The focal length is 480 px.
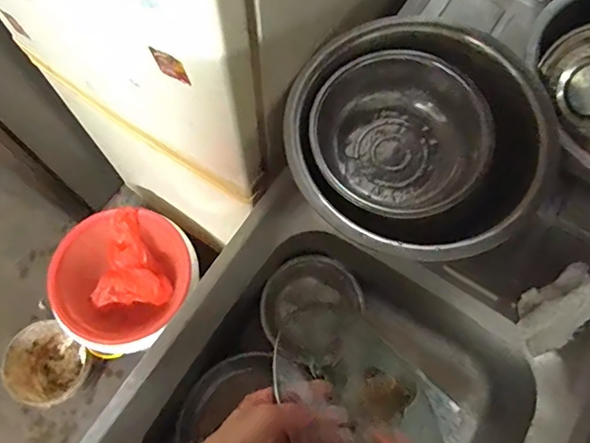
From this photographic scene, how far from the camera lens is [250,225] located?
0.671 m

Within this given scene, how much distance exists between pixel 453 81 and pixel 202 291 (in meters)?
0.425

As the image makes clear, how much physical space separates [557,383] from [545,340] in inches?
2.36

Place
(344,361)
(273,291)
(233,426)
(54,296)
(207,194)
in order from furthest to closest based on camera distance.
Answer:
(207,194) → (54,296) → (273,291) → (344,361) → (233,426)

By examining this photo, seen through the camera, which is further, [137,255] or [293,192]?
[137,255]

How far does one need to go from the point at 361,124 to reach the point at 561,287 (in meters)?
0.350

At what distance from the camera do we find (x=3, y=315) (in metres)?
1.431

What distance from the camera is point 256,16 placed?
1.517 ft

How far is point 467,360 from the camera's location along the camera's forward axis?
2.547 feet

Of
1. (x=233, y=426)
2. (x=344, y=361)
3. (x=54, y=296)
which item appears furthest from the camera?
(x=54, y=296)

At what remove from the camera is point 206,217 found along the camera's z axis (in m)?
1.297

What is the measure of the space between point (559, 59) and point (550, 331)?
36.5cm

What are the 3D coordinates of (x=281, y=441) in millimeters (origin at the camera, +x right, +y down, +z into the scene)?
(-14, 218, 477)

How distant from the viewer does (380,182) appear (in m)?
0.710

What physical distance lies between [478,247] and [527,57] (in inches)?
11.16

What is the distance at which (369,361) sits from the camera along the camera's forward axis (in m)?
0.611

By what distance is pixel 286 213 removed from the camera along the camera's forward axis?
26.67 inches

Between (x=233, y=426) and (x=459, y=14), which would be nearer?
(x=233, y=426)

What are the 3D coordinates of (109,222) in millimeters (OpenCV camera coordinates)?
(-434, 2, 1121)

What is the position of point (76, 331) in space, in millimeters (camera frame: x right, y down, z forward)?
(-519, 260, 1139)

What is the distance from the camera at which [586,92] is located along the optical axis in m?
0.640

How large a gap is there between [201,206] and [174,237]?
0.132 meters

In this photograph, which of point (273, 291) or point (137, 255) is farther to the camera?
point (137, 255)
